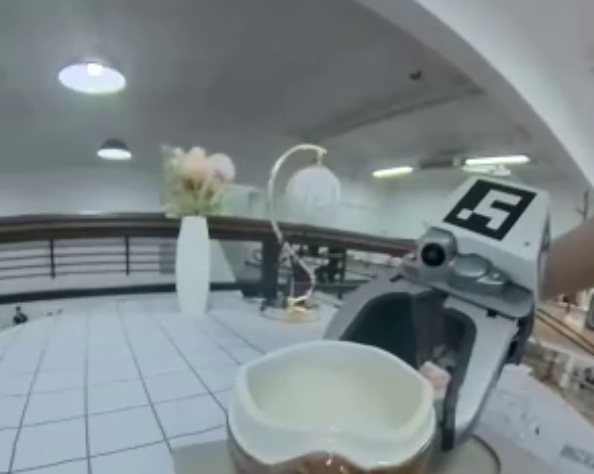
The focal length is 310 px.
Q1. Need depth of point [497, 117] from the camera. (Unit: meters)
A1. The depth is 3.985 meters.

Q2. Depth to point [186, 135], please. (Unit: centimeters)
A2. That's 542.8 centimeters.

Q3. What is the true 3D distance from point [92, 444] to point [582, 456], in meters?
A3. That's roughly 0.499 meters.

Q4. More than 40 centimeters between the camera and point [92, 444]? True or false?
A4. false

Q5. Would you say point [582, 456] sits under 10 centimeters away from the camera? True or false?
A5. false

